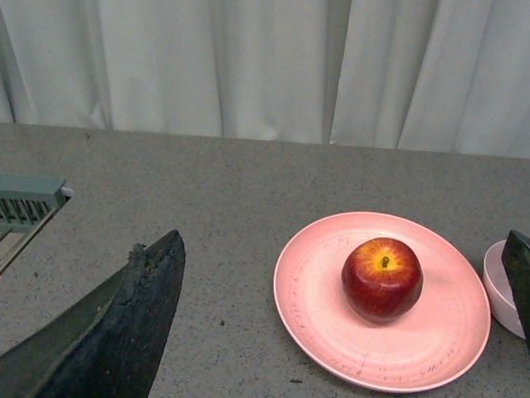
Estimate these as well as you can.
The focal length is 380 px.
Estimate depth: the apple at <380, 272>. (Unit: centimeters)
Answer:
It's roughly 36.6 centimeters from the lens.
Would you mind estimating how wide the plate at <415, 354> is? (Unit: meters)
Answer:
I'd put it at 0.221 meters.
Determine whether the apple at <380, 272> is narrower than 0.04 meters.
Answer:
Nope
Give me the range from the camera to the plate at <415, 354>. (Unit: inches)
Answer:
Roughly 14.6 inches from the viewpoint.
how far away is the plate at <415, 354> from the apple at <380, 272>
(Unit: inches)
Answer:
About 3.5 inches, straight-line.
